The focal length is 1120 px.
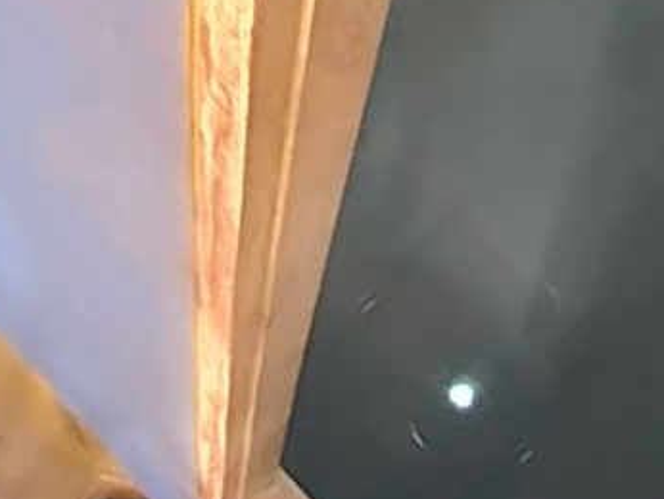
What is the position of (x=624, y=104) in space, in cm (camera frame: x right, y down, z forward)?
(63.7, -31.9, 251.5)

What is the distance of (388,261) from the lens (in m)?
2.573

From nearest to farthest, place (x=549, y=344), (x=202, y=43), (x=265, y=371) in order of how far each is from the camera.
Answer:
(x=202, y=43) < (x=265, y=371) < (x=549, y=344)

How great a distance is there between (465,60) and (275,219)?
6.394ft

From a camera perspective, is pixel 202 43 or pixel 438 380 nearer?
pixel 202 43

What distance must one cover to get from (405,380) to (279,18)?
6.691ft

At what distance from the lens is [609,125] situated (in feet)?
8.265

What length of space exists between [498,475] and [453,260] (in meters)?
0.481

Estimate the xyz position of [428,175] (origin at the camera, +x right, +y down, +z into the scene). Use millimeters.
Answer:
(219, -169, 2581)

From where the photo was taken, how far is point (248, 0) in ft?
1.695

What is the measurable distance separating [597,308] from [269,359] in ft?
4.954

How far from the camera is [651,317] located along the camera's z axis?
232.8 cm

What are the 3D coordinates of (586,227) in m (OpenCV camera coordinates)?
(0.544, -0.049, 2.474)

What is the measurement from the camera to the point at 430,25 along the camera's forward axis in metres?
2.631

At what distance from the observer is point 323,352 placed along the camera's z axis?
2.592m

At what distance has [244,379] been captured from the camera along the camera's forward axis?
41.39 inches

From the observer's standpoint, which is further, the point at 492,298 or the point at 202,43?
the point at 492,298

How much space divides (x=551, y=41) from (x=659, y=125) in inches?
11.90

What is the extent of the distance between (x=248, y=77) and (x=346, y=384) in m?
2.026

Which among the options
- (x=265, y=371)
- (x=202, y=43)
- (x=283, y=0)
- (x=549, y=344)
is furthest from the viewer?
(x=549, y=344)

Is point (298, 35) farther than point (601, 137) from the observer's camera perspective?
No

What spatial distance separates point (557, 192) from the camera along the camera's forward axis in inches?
99.08

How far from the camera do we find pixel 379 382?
255.2 centimetres
